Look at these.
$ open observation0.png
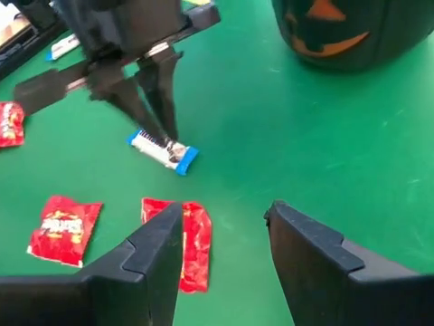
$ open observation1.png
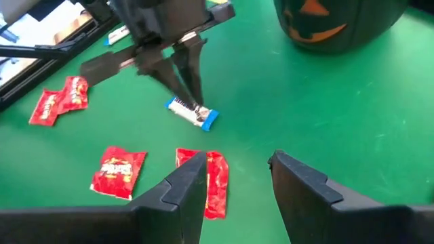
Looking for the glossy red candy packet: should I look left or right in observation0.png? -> left
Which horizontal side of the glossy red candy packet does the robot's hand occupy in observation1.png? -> right
